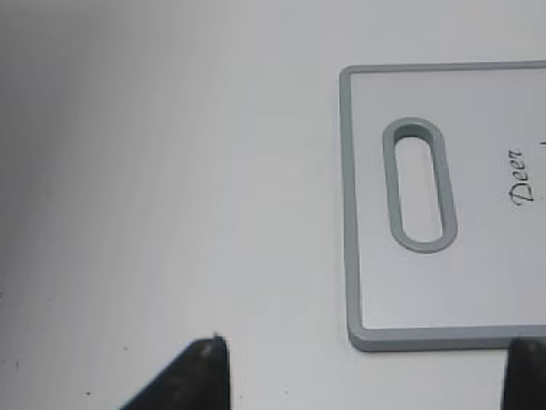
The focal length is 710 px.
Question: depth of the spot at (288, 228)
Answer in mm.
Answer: about 439 millimeters

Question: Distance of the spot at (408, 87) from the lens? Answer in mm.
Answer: about 506 millimeters

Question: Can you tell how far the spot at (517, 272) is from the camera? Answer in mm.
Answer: about 398 millimeters

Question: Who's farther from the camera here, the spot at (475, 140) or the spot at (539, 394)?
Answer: the spot at (475, 140)

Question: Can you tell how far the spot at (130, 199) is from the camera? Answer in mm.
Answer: about 465 millimeters

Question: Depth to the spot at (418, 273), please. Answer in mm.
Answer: about 404 millimeters

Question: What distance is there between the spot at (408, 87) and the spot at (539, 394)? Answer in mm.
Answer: about 431 millimeters

